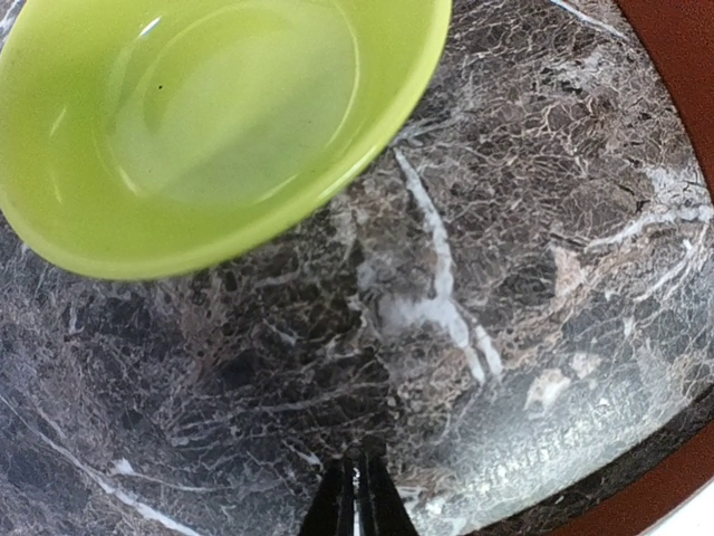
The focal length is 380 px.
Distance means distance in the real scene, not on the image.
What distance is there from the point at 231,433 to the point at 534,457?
9.4 cm

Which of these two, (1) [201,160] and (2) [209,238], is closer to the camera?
(2) [209,238]

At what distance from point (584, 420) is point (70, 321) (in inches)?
6.95

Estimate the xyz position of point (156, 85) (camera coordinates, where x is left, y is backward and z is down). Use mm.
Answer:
(61, -102, -58)

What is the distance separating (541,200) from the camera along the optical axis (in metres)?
0.102

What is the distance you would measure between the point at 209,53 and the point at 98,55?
3.6cm

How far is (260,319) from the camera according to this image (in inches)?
4.20

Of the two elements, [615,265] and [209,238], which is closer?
[209,238]

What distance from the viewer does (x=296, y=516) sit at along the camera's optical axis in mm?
104

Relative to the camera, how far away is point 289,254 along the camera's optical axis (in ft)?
0.350

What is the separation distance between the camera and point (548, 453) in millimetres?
98

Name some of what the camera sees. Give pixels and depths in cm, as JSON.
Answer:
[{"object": "lime-green bowl", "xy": [223, 112], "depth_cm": 10.1}]

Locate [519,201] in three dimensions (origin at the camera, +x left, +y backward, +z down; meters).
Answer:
(-0.050, -0.102, -0.020)

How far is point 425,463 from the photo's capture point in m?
0.101

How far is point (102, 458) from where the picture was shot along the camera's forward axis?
4.32 inches

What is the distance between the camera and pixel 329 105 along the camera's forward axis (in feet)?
0.315

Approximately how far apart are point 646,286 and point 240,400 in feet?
0.436
